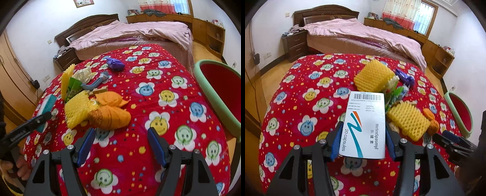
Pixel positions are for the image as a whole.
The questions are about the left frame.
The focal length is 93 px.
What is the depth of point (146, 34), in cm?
62.4
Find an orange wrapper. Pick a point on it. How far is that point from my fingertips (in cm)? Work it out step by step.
Where the fingertips would meet: at (121, 130), depth ≈ 12.9 cm
Orange wrapper: at (111, 113), depth ≈ 12.7 cm
Ahead = object depth - fingertip depth = 12.7 - 12.9 = -0.2 cm
Right of the fingertips ≈ -1.4 cm
Down from the fingertips ≈ -2.5 cm
Total distance = √(ahead² + right² + down²) = √((-0.2)² + (-1.4)² + (-2.5)²) = 2.9 cm
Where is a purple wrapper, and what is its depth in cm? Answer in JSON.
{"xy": [115, 64], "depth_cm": 21.8}
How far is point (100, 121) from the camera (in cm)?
12.3
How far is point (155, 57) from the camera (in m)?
0.235
